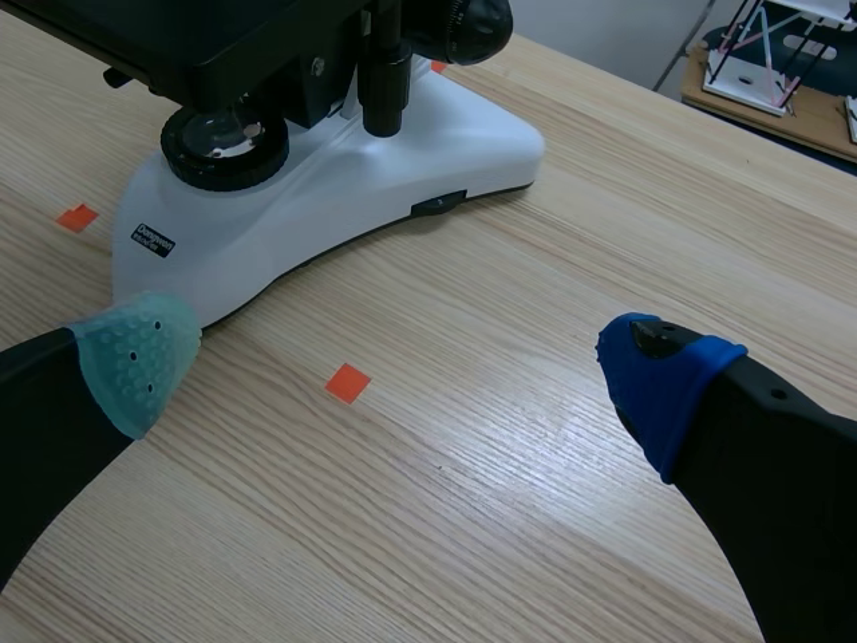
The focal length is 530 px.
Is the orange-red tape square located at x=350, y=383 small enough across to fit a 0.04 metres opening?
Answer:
yes
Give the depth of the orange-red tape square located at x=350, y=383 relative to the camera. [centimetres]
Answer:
The depth is 30.3 centimetres.
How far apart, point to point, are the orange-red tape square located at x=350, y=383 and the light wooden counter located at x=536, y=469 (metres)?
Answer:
Around 0.115 metres, point to point.
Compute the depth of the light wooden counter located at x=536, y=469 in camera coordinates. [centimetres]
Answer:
28.9 centimetres from the camera.
